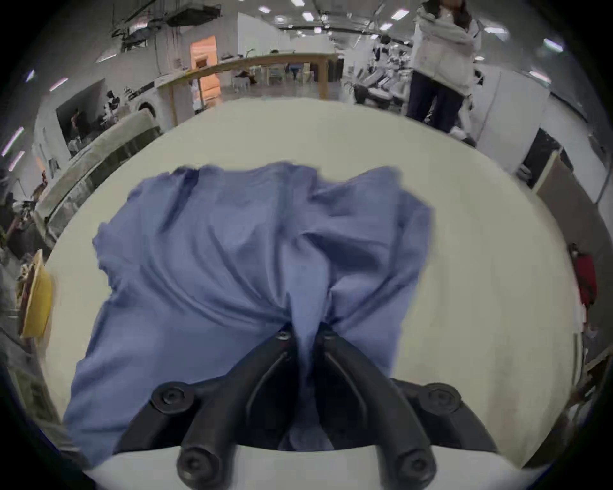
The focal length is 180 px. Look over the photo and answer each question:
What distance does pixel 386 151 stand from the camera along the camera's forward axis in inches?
13.24

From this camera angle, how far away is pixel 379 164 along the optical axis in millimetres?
290

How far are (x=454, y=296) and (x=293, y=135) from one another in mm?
407

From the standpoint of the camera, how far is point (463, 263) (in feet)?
0.560

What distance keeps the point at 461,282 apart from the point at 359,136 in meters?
0.377

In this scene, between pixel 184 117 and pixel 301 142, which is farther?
pixel 184 117

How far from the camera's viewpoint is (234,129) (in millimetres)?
395

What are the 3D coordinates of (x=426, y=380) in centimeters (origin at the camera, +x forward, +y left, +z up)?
(10.3, -10.2, -11.4)

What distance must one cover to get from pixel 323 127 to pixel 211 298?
451 mm

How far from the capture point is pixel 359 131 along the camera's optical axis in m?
0.400

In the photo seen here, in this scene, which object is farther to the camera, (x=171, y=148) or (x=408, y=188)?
(x=171, y=148)

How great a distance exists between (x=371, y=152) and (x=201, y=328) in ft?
1.270

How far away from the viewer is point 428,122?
775 millimetres

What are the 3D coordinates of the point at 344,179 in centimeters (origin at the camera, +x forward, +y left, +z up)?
(25.1, -5.5, 9.8)

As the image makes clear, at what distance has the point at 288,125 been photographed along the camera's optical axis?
1.314 ft

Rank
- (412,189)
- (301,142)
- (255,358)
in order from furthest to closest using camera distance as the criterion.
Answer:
(301,142)
(412,189)
(255,358)

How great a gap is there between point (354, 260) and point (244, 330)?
0.102 meters

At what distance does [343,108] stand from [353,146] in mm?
432

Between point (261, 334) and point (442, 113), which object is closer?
point (261, 334)

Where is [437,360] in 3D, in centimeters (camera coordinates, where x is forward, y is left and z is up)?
(11.2, -11.6, -10.2)

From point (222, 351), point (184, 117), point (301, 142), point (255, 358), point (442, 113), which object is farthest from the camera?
point (184, 117)

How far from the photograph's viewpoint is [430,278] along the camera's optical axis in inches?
6.30

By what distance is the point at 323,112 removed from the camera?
51.4cm
